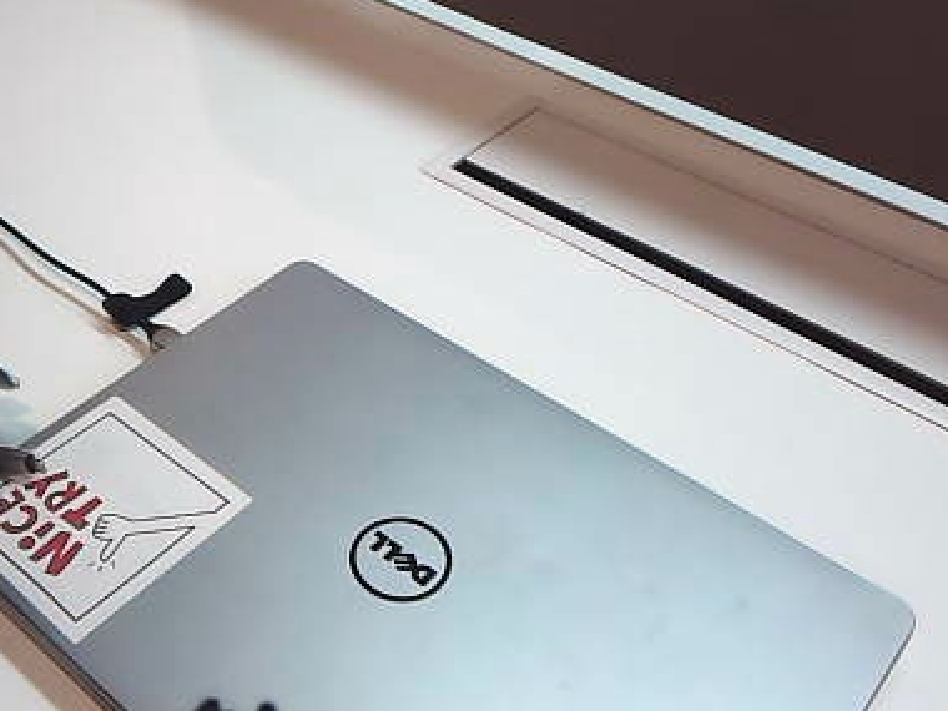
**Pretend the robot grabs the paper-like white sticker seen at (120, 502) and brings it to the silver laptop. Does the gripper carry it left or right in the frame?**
right

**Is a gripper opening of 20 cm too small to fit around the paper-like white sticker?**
No.

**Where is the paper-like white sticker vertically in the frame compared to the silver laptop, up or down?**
up

